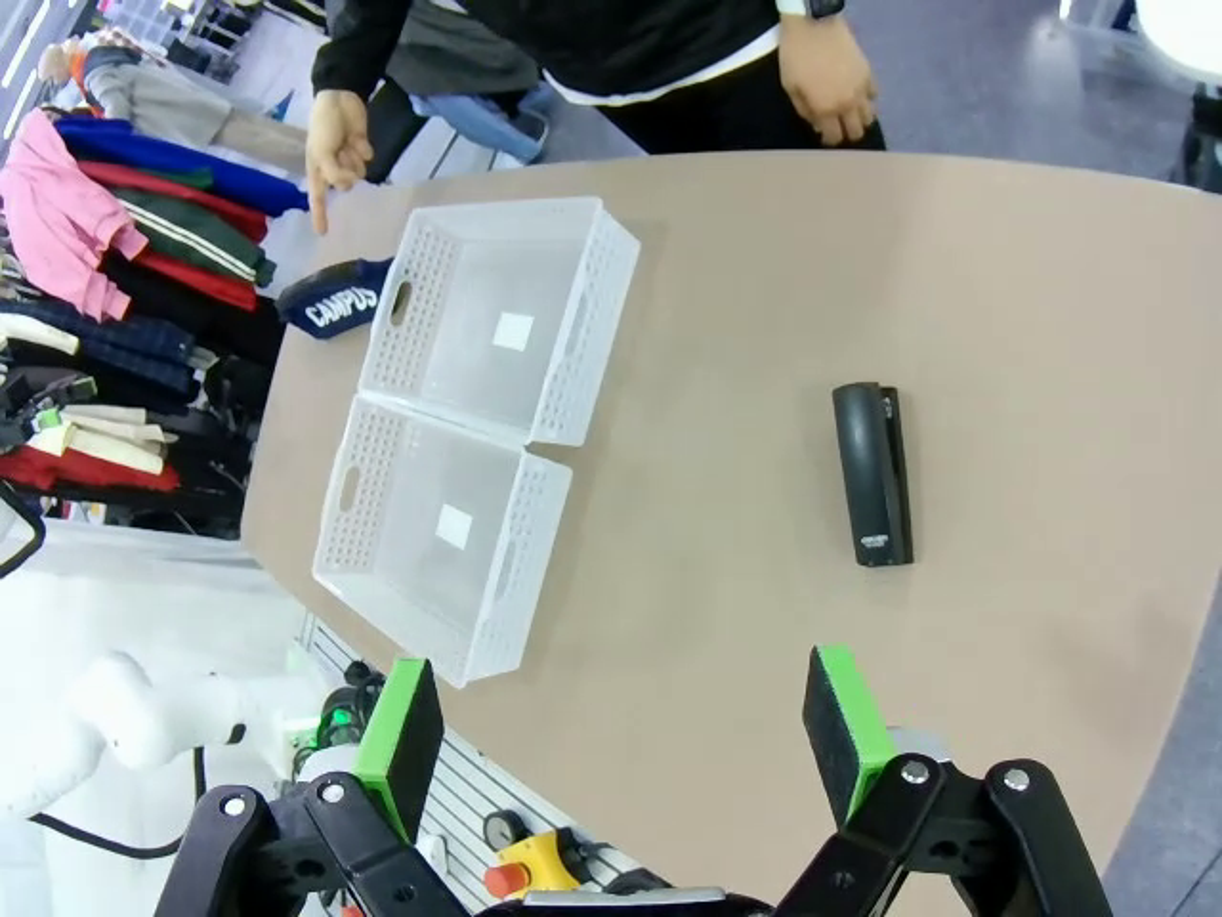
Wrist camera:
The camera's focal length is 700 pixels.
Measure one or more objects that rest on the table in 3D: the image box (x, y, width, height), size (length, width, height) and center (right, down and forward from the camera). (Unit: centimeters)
- black stapler: [832, 382, 81, 185]; [11.0, 3.4, 5.6]; [17.0, 1.2, 41.8] cm

